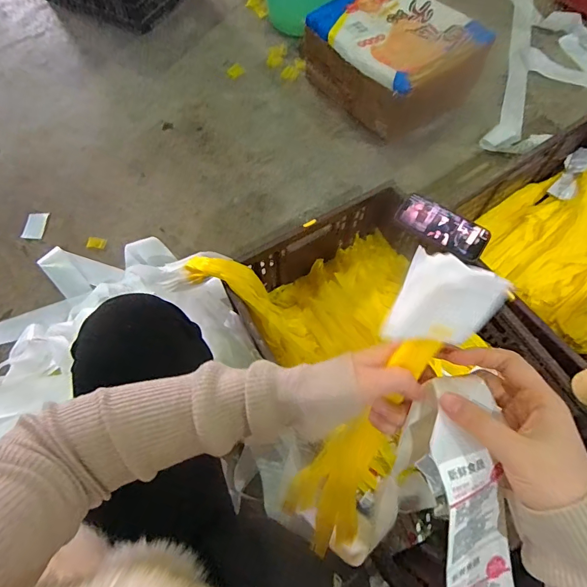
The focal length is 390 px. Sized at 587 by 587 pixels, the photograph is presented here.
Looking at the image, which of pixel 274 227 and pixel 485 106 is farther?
pixel 485 106

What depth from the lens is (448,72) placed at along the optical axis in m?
0.993

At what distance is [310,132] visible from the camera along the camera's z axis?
1.140 meters

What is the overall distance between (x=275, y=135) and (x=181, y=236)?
0.413 metres

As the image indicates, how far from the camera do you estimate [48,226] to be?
103.4cm

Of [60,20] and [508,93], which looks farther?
[60,20]

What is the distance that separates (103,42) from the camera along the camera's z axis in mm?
1339

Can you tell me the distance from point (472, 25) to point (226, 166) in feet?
2.409

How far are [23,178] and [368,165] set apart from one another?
96.8cm

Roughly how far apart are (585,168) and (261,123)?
853mm

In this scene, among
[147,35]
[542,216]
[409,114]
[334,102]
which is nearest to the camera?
[542,216]

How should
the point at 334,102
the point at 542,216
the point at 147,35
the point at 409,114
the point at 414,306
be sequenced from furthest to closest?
the point at 147,35 > the point at 334,102 > the point at 409,114 > the point at 542,216 > the point at 414,306

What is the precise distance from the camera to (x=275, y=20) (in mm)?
1270

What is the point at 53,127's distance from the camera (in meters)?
1.144

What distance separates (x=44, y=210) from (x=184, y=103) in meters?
0.525

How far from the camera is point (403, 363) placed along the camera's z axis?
28.2 centimetres

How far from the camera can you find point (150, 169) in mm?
1089

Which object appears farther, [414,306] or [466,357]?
[466,357]

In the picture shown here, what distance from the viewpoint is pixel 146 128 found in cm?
115.1

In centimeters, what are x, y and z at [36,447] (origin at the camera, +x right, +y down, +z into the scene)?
(-18.5, 11.1, 27.4)

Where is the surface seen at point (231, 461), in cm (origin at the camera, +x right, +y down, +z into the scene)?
(-12.0, 32.4, 73.7)

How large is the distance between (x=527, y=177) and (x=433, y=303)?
0.839m

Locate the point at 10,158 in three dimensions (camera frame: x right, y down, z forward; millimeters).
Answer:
(-814, -389, 1103)
